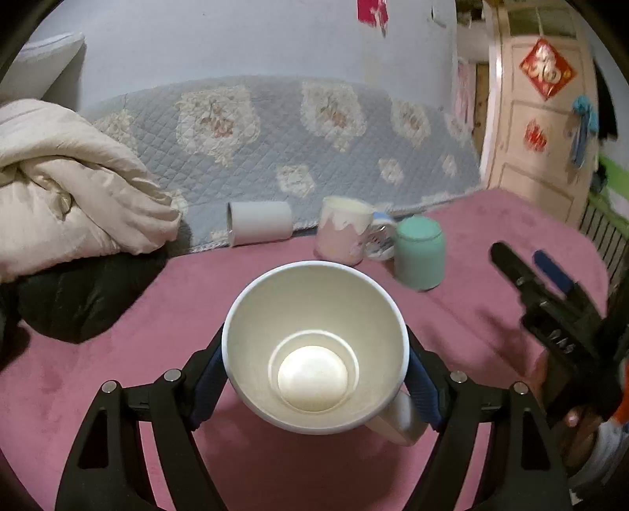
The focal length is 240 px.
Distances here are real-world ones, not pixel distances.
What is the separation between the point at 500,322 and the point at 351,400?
0.305 meters

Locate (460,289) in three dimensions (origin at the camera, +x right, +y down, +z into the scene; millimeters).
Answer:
(240, 43, 338)

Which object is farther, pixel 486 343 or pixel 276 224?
pixel 276 224

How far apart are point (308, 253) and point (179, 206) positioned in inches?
11.70

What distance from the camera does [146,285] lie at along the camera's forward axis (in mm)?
281

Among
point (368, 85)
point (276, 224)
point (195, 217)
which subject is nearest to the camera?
point (276, 224)

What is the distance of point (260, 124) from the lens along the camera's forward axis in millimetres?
480

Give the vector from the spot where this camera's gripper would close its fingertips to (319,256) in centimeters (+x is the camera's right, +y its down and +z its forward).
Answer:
(1.2, -4.5, 26.1)

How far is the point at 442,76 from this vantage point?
0.672 meters

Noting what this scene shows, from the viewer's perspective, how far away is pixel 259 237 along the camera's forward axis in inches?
15.96

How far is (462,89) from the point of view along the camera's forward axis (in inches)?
81.26

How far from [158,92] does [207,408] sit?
610mm

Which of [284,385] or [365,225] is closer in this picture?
[284,385]

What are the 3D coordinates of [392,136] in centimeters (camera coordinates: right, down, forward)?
(23.8, -37.6, 62.1)

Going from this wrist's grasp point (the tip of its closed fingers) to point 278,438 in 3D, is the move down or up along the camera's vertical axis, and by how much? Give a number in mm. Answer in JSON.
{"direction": "down", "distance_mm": 94}

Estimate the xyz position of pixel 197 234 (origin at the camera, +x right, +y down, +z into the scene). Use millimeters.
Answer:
(-225, -55, 434)

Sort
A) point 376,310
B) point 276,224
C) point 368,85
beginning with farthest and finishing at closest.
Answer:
point 368,85
point 276,224
point 376,310

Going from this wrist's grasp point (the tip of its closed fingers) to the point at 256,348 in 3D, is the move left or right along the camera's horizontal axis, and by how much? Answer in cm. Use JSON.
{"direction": "left", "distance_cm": 2.6}

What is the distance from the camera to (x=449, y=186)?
2.390 ft

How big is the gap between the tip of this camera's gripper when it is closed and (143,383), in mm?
172

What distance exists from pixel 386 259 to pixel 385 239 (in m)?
0.037

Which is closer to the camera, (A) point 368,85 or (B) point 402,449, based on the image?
(B) point 402,449

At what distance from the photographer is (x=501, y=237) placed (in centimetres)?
47.1

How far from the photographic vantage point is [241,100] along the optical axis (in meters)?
0.444

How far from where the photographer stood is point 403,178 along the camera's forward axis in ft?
2.149

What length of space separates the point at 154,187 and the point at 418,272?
0.444 m

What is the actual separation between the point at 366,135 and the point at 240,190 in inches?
14.61
